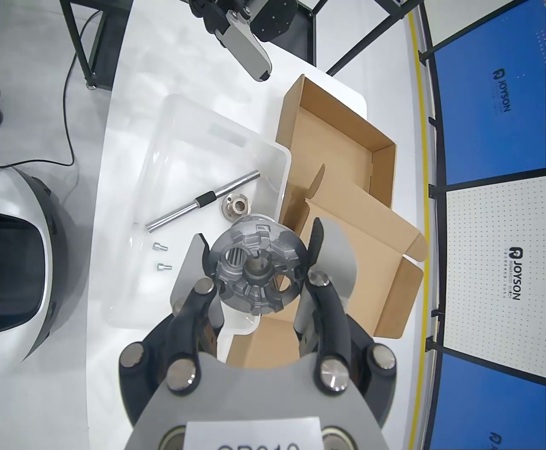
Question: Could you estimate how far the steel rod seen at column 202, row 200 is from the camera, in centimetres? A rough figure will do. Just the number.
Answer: 36

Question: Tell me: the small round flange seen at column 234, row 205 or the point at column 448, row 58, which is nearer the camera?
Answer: small round flange seen at column 234, row 205

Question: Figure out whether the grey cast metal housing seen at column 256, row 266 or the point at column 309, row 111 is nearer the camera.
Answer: grey cast metal housing seen at column 256, row 266

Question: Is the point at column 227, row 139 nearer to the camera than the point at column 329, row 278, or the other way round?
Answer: point at column 329, row 278

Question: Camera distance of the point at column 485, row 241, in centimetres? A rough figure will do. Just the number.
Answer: 147

